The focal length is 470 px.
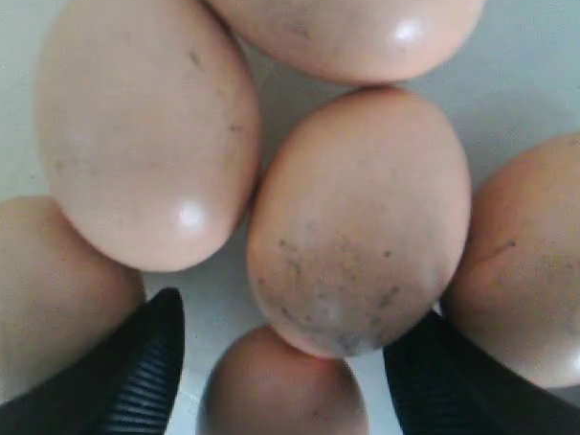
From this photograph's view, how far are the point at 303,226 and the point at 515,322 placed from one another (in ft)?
0.138

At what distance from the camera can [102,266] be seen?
3.78 inches

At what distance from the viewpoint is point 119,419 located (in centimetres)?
8.0

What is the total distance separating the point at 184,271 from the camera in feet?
0.435

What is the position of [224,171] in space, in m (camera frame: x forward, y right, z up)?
(0.080, -0.011, 0.008)

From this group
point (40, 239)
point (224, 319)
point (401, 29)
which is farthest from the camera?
point (224, 319)

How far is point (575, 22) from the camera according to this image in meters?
0.108

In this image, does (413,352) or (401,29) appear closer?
(401,29)

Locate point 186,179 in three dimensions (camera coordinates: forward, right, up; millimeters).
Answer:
(77, -17, 6)

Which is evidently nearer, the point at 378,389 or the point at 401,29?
the point at 401,29

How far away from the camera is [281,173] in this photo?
87 mm

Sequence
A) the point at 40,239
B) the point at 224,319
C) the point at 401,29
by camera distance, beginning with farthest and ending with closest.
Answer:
the point at 224,319, the point at 40,239, the point at 401,29

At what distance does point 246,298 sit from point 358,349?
54 millimetres

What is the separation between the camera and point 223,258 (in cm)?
13.0

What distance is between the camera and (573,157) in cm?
8.3

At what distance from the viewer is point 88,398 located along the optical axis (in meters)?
0.073

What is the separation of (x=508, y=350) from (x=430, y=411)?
0.019m

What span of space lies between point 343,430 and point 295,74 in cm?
7.9

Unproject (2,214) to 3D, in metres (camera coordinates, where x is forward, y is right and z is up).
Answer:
(0.093, -0.056, 0.001)

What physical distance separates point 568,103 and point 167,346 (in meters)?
0.109

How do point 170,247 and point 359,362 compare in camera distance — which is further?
point 359,362

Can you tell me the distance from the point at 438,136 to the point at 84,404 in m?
0.071

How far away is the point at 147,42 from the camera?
7.2 cm
